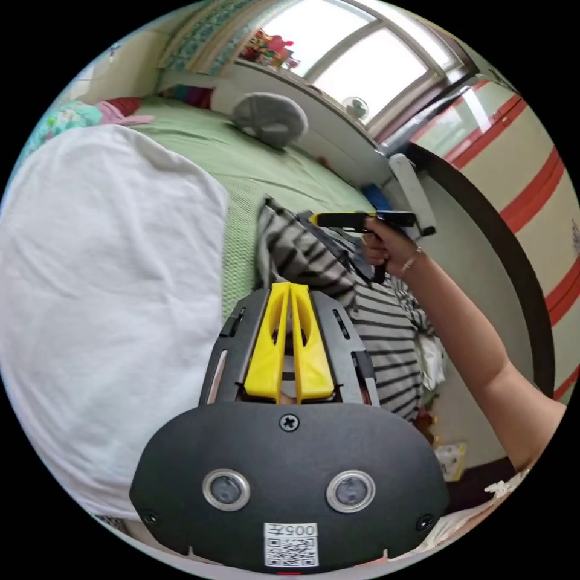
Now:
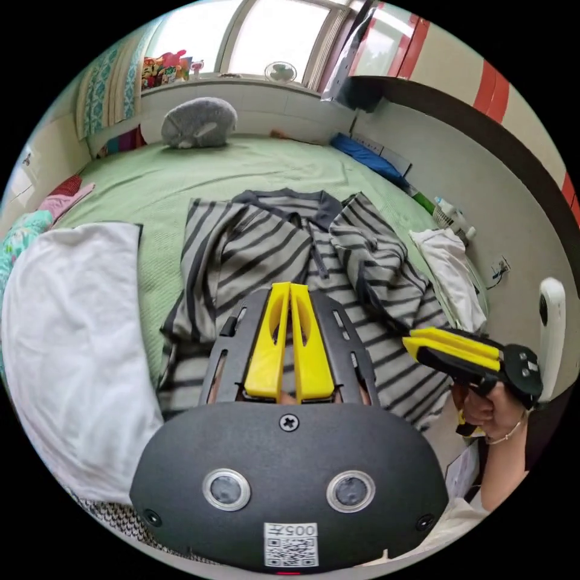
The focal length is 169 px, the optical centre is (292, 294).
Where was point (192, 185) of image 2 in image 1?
[259, 178]
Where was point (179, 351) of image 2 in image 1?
hidden
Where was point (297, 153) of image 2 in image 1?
[337, 188]
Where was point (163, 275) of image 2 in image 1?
[236, 257]
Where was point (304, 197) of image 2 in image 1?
[347, 238]
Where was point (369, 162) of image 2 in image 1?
hidden
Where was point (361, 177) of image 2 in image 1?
hidden
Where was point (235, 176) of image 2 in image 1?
[294, 189]
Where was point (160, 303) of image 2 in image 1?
[231, 283]
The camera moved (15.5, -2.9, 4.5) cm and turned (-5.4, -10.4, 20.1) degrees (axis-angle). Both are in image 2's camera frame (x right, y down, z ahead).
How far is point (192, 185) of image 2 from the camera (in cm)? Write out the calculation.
Same point in image 1: (259, 178)
Lens distortion: too large to triangulate
Depth ≈ 40.0 cm
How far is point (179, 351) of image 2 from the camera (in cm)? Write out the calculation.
Same point in image 1: hidden, so can't triangulate
Depth ≈ 19.2 cm
